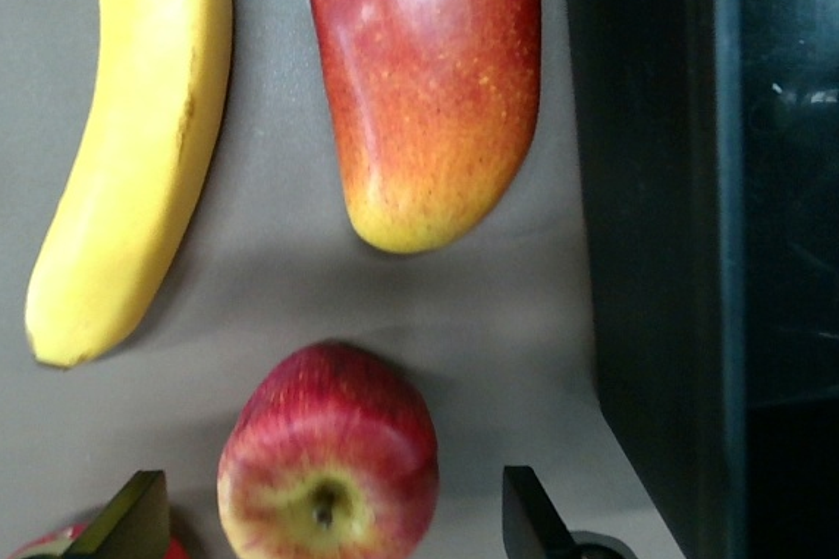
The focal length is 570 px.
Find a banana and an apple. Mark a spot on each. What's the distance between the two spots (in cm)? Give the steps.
Banana: at (129, 197), depth: about 16.8 cm
Apple: at (329, 461), depth: about 15.8 cm
Offset across the image: about 9.6 cm
Depth offset = 16.8 - 15.8 = 1.0 cm
Straight-line distance = sqrt(offset across the image^2 + depth offset^2) = sqrt(9.6^2 + 1.0^2) = 9.7 cm
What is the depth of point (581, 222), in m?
0.204
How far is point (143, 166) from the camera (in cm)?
16.6
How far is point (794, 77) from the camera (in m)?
0.190
